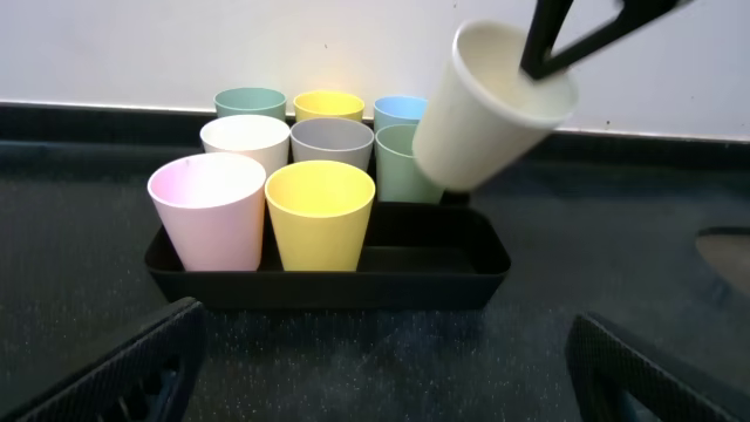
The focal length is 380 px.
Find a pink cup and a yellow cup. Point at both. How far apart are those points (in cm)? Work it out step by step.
Pink cup: pixel (204, 186), depth: about 28.5 cm
Yellow cup: pixel (319, 191), depth: about 29.5 cm
Gap in the image plane: about 8.5 cm
Depth gap = 29.5 - 28.5 = 1.0 cm
Straight-line distance = sqrt(gap in the image plane^2 + depth gap^2) = sqrt(8.5^2 + 1.0^2) = 8.6 cm
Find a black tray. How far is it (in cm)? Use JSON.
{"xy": [434, 259], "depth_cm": 33.7}
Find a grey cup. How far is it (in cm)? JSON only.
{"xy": [334, 140], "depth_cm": 36.6}
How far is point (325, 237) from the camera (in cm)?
24.5
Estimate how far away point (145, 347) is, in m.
0.075
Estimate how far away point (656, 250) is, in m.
0.385
